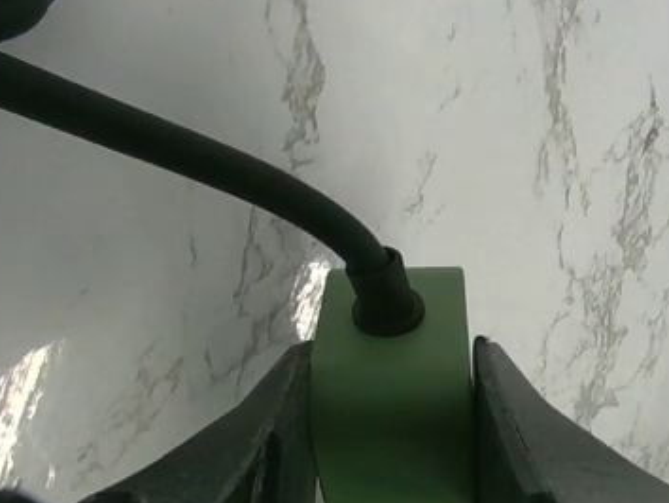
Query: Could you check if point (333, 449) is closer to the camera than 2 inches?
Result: no
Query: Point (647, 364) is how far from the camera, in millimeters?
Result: 315 millimeters or so.
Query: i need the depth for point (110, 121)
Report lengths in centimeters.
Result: It's about 10.1 centimeters away.
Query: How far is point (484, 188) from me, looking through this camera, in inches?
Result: That's 8.8 inches.
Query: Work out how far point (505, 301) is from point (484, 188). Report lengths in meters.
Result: Just about 0.043 meters.
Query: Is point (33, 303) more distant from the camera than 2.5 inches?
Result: yes
